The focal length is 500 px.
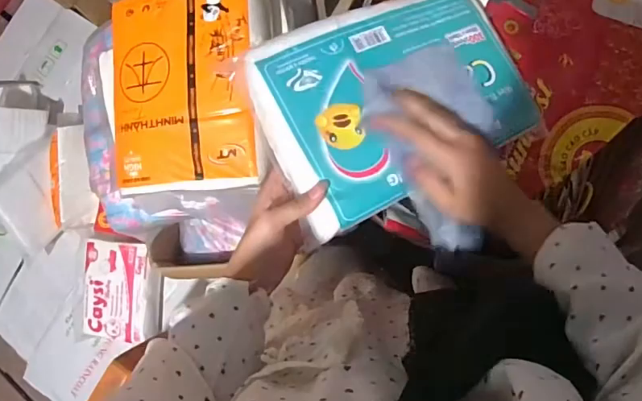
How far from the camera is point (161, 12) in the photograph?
632mm

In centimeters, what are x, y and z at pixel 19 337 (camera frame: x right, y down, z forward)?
(-104.0, 44.8, 142.4)

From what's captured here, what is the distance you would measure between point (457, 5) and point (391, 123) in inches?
7.47

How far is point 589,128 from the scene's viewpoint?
20.60 inches

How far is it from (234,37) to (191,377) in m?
0.43

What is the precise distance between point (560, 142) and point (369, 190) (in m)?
0.26

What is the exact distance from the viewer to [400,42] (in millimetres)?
494

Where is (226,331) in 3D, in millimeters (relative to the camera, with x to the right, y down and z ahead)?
(-83, 115, 420)

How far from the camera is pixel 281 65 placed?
18.10 inches

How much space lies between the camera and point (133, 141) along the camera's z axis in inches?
25.97

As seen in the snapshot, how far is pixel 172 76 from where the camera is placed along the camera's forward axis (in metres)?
0.63

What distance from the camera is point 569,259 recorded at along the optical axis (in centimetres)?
37.3

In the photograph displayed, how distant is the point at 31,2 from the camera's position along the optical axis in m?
1.57

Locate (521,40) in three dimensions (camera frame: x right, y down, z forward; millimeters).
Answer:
(252, -207, 569)

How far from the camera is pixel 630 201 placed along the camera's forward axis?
541 millimetres
